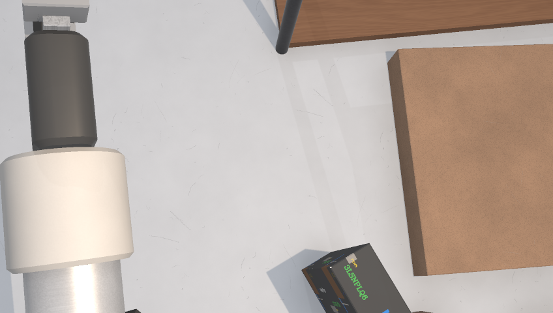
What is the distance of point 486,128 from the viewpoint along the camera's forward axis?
0.60 m

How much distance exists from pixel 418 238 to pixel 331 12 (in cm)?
27.8

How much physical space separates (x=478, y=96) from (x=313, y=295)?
28.4 cm

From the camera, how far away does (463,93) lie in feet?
2.00

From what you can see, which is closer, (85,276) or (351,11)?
(85,276)

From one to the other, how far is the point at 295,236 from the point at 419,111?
7.54 inches

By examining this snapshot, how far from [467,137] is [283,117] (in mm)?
203

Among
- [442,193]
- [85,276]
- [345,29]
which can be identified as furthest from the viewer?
[345,29]

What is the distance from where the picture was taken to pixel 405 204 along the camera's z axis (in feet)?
2.03

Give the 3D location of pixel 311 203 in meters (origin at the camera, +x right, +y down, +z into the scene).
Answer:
(0.039, 0.052, 0.611)

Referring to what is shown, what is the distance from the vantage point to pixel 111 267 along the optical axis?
1.030 feet

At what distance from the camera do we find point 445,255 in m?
0.57

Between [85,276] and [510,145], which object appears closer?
[85,276]

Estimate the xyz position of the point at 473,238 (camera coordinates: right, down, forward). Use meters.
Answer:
(0.206, 0.086, 0.576)

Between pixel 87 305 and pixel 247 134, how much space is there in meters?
0.35

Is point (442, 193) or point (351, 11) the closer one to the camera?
point (442, 193)

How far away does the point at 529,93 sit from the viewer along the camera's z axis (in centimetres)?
61.9

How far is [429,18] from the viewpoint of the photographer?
66.0 cm

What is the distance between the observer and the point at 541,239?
58.3cm

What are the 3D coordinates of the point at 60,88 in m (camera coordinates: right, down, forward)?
(-0.115, -0.036, 0.294)

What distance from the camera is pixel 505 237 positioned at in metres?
0.58

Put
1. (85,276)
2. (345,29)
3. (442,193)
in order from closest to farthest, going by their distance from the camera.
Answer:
(85,276) → (442,193) → (345,29)

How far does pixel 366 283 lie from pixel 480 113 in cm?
27.2
